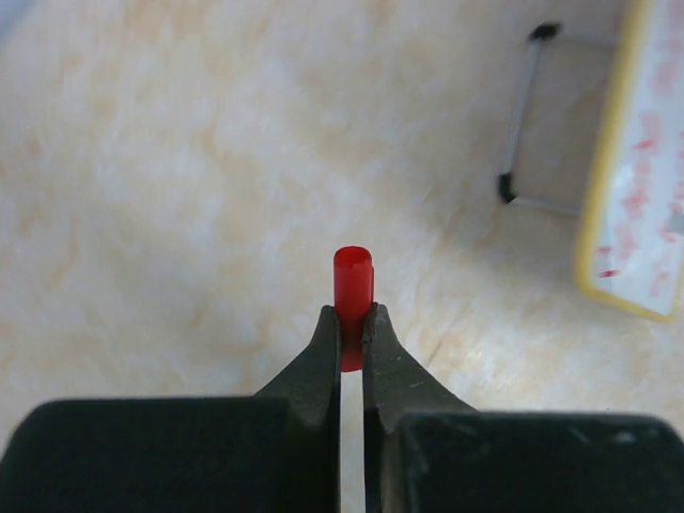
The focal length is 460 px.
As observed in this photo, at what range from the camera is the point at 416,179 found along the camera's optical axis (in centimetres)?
39.4

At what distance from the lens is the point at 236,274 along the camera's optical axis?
403 mm

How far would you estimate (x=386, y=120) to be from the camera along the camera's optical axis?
0.399 metres

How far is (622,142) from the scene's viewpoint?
0.217m

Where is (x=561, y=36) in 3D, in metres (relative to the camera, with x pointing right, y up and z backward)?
(0.190, 0.190, -0.389)

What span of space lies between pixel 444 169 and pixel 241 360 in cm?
23.9

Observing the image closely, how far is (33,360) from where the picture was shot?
0.416 metres

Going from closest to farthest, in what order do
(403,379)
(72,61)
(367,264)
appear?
(403,379), (367,264), (72,61)

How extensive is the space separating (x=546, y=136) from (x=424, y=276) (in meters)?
0.158

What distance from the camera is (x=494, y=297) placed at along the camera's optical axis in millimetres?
383

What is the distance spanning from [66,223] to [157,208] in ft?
0.280

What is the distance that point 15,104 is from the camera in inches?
16.95

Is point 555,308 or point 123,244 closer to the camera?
point 555,308

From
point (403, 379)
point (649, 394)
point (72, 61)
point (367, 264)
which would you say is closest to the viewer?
point (403, 379)

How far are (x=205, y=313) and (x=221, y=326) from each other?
1.8 cm

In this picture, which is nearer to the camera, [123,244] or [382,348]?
[382,348]

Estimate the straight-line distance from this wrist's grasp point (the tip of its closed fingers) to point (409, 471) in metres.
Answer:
0.117

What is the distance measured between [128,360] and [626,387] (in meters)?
0.423

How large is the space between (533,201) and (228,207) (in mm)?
262

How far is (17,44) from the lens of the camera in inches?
17.09

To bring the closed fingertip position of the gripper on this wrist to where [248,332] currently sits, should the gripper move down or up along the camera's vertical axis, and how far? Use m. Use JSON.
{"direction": "down", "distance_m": 0.046}

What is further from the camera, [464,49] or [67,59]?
[67,59]

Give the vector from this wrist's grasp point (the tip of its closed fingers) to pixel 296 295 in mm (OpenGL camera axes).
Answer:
(-44, -14, -248)

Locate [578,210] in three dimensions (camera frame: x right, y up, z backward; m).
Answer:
(0.199, 0.039, -0.379)

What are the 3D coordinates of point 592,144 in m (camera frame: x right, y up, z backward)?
(0.213, 0.095, -0.382)

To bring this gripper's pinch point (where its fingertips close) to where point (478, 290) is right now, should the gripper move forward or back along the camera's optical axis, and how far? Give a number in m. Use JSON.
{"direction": "forward", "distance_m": 0.235}

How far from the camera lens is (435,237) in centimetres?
39.0
